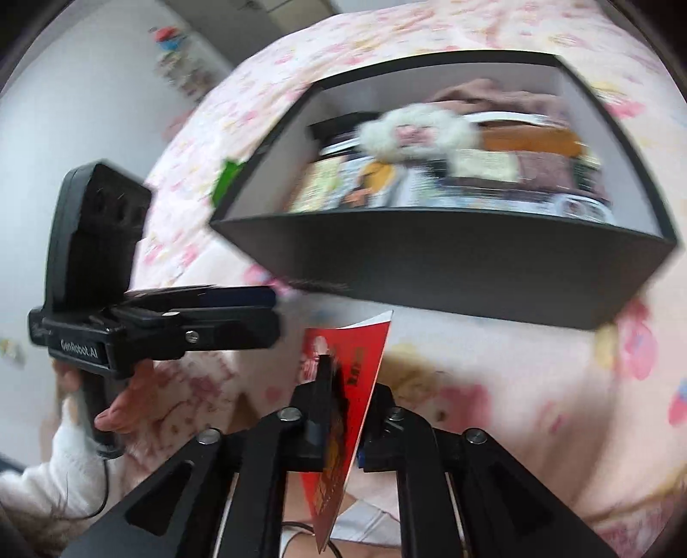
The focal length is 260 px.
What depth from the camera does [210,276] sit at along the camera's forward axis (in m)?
0.289

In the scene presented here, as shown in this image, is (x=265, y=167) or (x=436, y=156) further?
(x=265, y=167)

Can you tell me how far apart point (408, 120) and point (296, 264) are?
0.138 metres

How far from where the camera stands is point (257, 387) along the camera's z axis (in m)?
0.201

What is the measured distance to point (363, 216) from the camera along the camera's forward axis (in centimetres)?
10.9

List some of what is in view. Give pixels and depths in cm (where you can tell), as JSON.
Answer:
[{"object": "dark grey cardboard box", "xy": [451, 266], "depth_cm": 11.8}, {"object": "flat red printed card", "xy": [344, 412]}]

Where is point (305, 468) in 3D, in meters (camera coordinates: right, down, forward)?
(-0.011, 0.053, 0.067)

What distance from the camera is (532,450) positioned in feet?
0.353

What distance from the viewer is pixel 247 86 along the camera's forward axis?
26.04 inches

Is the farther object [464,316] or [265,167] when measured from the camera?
[265,167]

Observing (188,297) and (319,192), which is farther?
(319,192)

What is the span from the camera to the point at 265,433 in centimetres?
7.0

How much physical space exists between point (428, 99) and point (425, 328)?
9.08 inches

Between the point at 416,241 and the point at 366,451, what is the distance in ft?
0.280

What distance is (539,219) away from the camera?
0.069 m

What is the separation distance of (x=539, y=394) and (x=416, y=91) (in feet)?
0.947

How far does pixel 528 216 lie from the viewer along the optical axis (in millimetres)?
71

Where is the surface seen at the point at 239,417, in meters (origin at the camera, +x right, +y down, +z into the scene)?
(-0.086, 0.107, 0.199)
